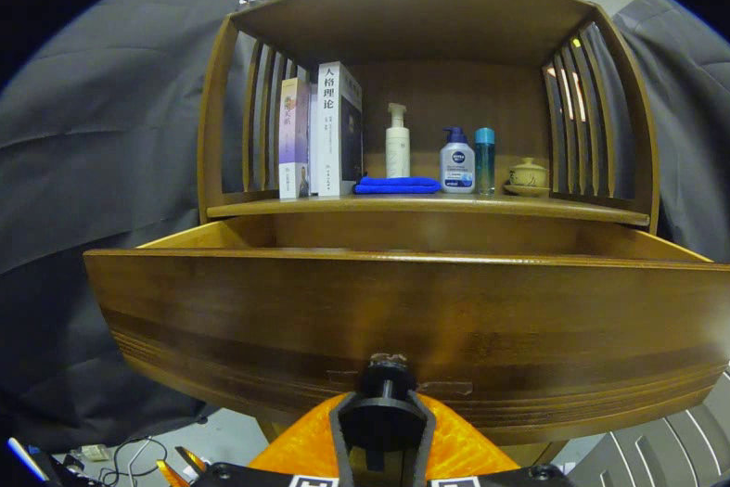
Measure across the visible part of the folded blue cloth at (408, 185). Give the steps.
Actual span ≈ 13.8 cm
Edge pixels: (354, 185), (441, 185)
Apparent span = 441 - 354 = 87 px
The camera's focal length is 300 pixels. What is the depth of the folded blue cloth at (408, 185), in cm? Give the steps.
Depth = focal length × actual span / apparent span = 300 × 13.8 / 87 = 47.6 cm
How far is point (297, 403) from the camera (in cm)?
16.8
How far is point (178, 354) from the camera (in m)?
0.170
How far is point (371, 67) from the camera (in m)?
0.526
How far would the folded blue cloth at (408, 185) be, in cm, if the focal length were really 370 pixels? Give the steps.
Depth = focal length × actual span / apparent span = 370 × 13.8 / 87 = 58.7 cm
